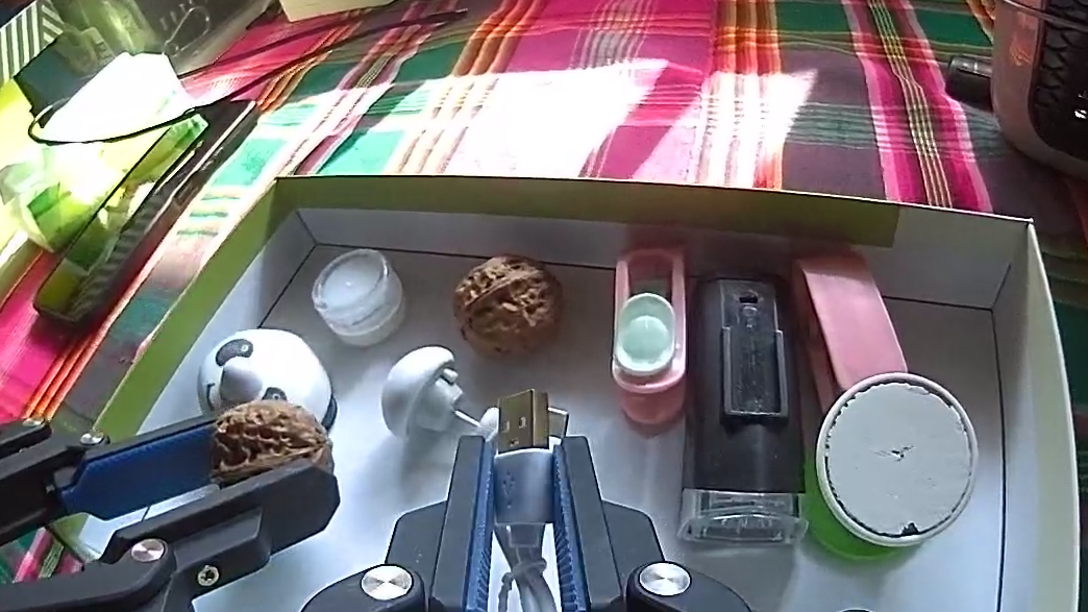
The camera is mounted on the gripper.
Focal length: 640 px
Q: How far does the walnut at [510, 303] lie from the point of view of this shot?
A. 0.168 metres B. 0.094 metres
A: A.
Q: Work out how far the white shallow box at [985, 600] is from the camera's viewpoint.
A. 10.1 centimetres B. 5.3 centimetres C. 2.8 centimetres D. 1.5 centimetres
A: A.
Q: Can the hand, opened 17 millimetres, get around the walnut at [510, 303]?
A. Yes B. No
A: B.
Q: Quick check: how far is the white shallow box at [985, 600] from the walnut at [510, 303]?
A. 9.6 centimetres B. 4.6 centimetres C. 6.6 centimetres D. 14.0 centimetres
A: D.
